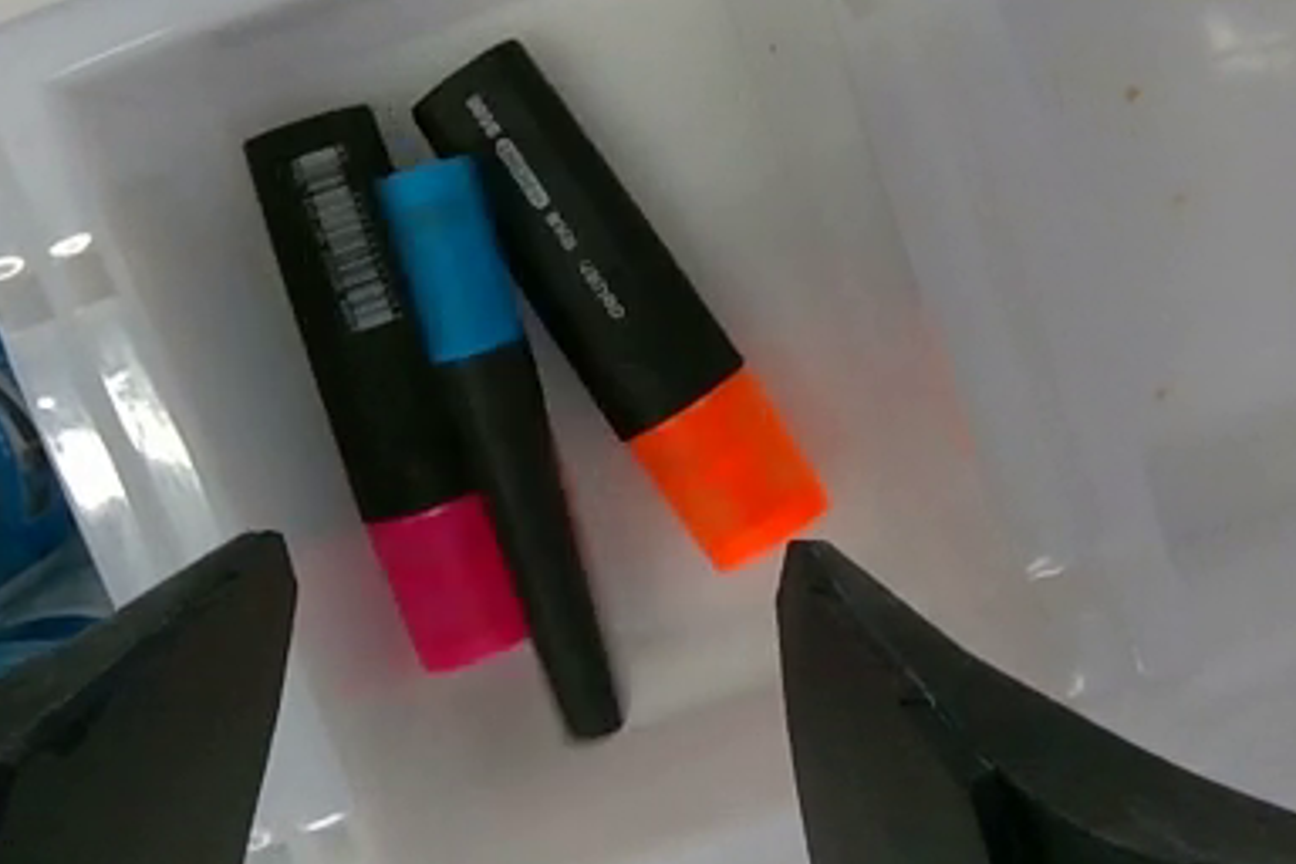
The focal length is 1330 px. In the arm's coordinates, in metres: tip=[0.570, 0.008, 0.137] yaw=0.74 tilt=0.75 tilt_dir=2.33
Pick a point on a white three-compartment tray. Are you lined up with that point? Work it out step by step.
White three-compartment tray: at (1095, 28)
Spot straight below the gripper: (561, 436)
Error right in the picture ~ 0.099 m
Error up in the picture ~ 0.076 m
Picture right, in the arm's axes = (cos(yaw), sin(yaw)) = (cos(0.74), sin(0.74)) = (0.738, 0.674)
Picture up, in the arm's axes = (-sin(yaw), cos(yaw)) = (-0.674, 0.738)
Move = error right * picture right + error up * picture up = 0.099 * (0.738, 0.674) + 0.076 * (-0.674, 0.738) = (0.022, 0.123) m
Goal = tip + move = (0.570, 0.008) + (0.022, 0.123) = (0.592, 0.131) m
Length of the move = sqrt(0.022**2 + 0.123**2) = 0.125 m
Lined up (within 0.02 m)? 0.125 >= 0.02, so no
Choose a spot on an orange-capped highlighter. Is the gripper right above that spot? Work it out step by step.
Orange-capped highlighter: at (612, 298)
Spot straight below the gripper: (561, 436)
Error right in the picture ~ 0.009 m
Error up in the picture ~ 0.025 m
Picture right, in the arm's axes = (cos(yaw), sin(yaw)) = (cos(0.74), sin(0.74)) = (0.738, 0.674)
Picture up, in the arm's axes = (-sin(yaw), cos(yaw)) = (-0.674, 0.738)
Move = error right * picture right + error up * picture up = 0.009 * (0.738, 0.674) + 0.025 * (-0.674, 0.738) = (-0.010, 0.025) m
Goal = tip + move = (0.570, 0.008) + (-0.010, 0.025) = (0.560, 0.033) m
Length of the move = sqrt((-0.010)**2 + 0.025**2) = 0.027 m
Lined up (within 0.02 m)? 0.027 >= 0.02, so no
